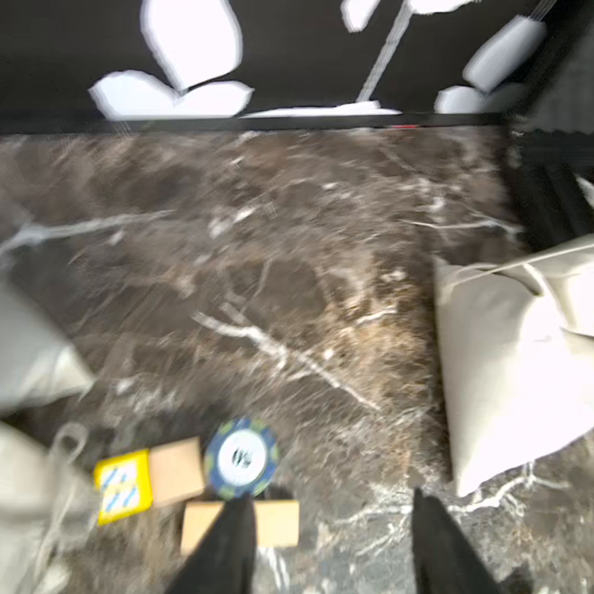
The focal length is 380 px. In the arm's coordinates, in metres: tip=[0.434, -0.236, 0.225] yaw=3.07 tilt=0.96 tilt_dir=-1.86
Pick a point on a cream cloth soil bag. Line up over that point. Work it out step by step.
Cream cloth soil bag: pixel (568, 344)
Going straight down, the gripper lands at: (245, 502)
Offset right in the picture: about 0.228 m
Offset up in the picture: about 0.103 m
Picture right, in the arm's axes = (cos(yaw), sin(yaw)) = (cos(3.07), sin(3.07)) = (-0.997, 0.072)
Picture up, in the arm's axes = (-sin(yaw), cos(yaw)) = (-0.072, -0.997)
Move = offset right * picture right + offset up * picture up = 0.228 * (-0.997, 0.072) + 0.103 * (-0.072, -0.997) = (-0.235, -0.086) m
New position = tip + move = (0.434, -0.236) + (-0.235, -0.086) = (0.199, -0.322) m
Length of the move = sqrt((-0.235)^2 + (-0.086)^2) = 0.250 m
Lined up before moving (within 0.02 m)? 0.250 >= 0.02, so no
